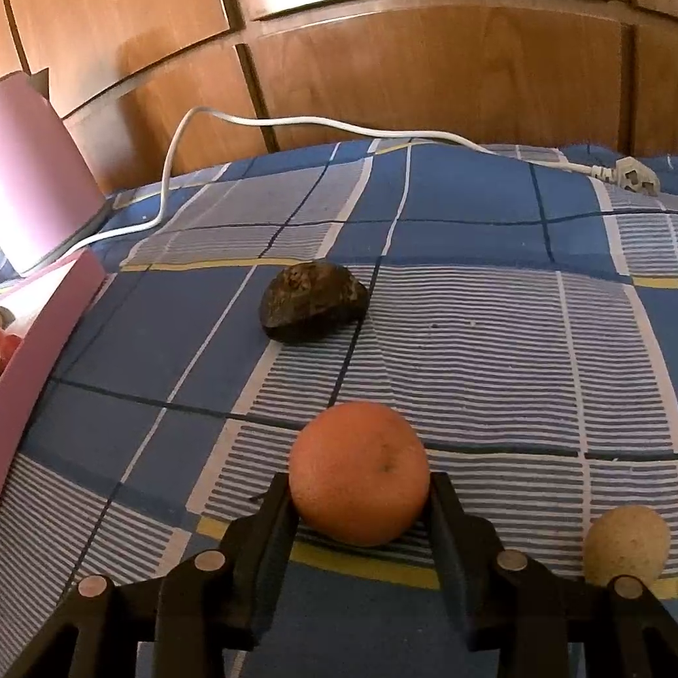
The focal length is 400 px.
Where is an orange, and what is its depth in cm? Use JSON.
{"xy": [359, 481], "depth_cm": 9.7}
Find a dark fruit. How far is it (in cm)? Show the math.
Position in the image: (314, 310)
Endpoints: (260, 324), (355, 277)
Size in pixels = sqrt((355 - 260)^2 + (324 - 277)^2) = 106 px
True size: about 4.7 cm
Distance from the camera = focal length * true size / size in pixels = 400 * 4.7 / 106 = 17.7 cm
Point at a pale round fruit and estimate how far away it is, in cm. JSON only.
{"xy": [627, 543], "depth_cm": 8.0}
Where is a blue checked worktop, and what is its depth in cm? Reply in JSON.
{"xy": [501, 345], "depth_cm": 15.9}
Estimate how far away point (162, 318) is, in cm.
21.2
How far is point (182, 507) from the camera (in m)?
0.130
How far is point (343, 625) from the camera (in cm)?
9.7
